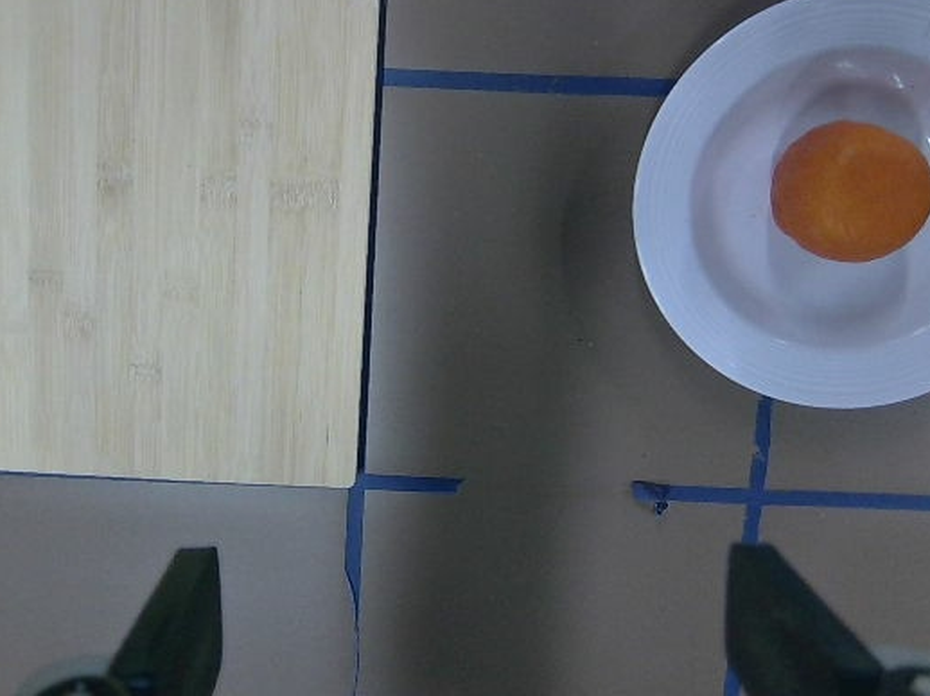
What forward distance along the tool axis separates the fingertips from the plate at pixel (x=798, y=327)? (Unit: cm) 31.1 cm
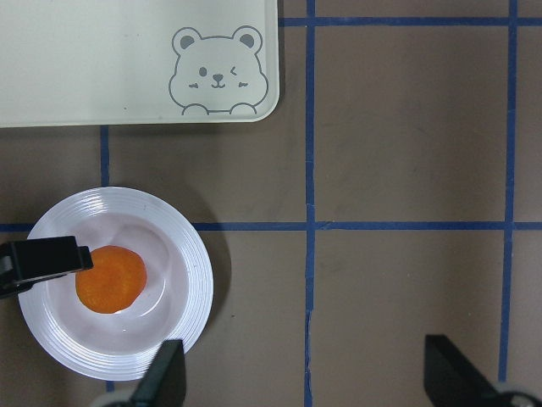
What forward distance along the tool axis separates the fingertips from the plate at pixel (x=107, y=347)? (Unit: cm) 28.6 cm
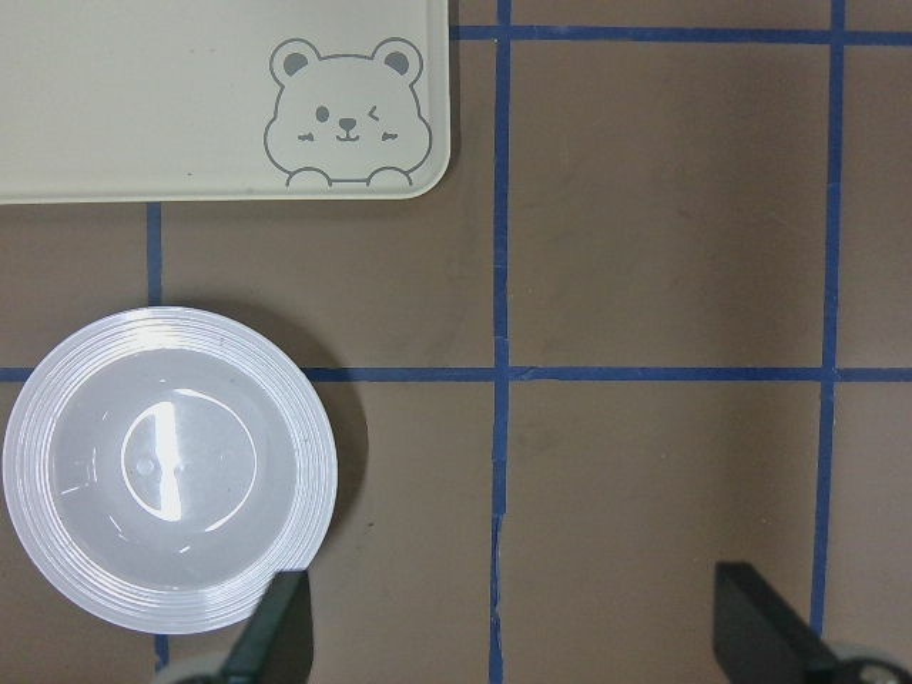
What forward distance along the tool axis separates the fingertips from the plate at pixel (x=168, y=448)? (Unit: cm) 30.2 cm
